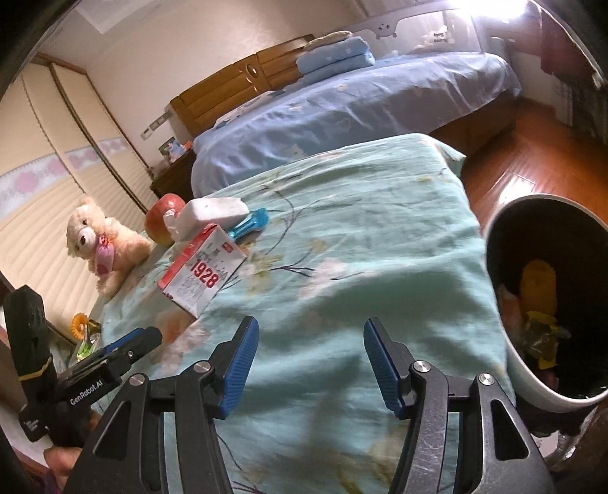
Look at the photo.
<question>Pixel column 236, row 260 is how far from the camera?
a. 40 cm b. 69 cm c. 23 cm</question>
<answer>c</answer>
<question>What's the 3D distance pixel column 236, row 260 to pixel column 493, row 263?
a. 24 cm b. 45 cm c. 84 cm d. 13 cm</question>
<answer>a</answer>
<question>Where along the depth axis is pixel column 493, row 263, counting from the camera?
a. 10 cm b. 16 cm</question>
<answer>b</answer>
<question>distance camera pixel column 325, row 187
a. 15 cm b. 26 cm</question>
<answer>b</answer>
<question>camera to pixel column 404, row 346 distance pls
a. 9 cm b. 14 cm</question>
<answer>a</answer>
<question>Of pixel column 140, row 271 and pixel column 497, row 355, which is a longer way from the camera?
a. pixel column 497, row 355 b. pixel column 140, row 271</question>
<answer>b</answer>
